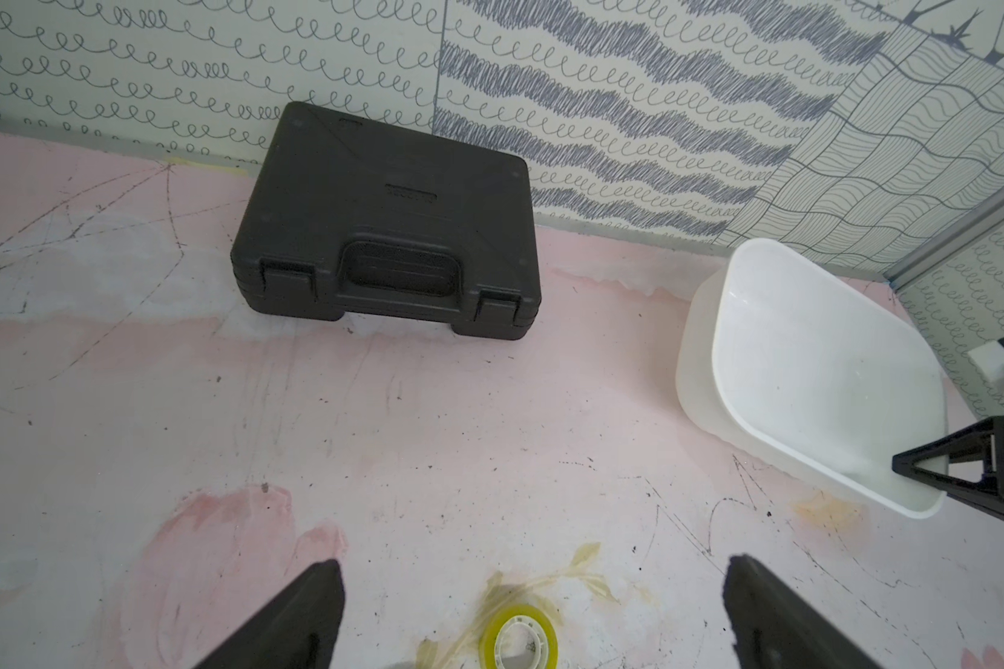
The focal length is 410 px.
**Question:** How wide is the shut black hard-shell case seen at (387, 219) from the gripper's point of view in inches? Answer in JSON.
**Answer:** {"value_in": 8.9}

